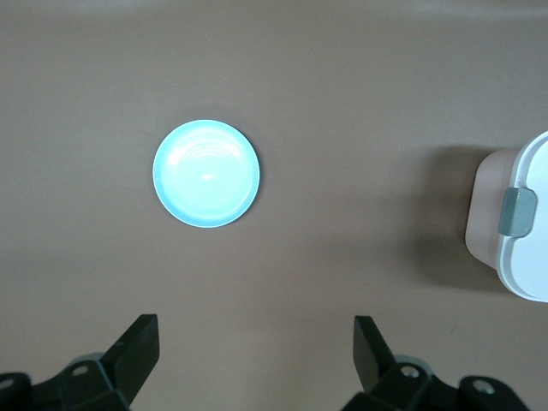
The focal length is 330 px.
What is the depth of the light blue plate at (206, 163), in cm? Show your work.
True size ≈ 18.6 cm
Edge pixels: (205, 120), (205, 227)
Apparent size = 227 - 120 = 107 px
Depth = focal length × true size / apparent size = 330 × 18.6 / 107 = 57.4 cm
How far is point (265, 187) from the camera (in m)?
0.593
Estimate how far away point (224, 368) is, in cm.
63.5
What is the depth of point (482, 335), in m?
0.617
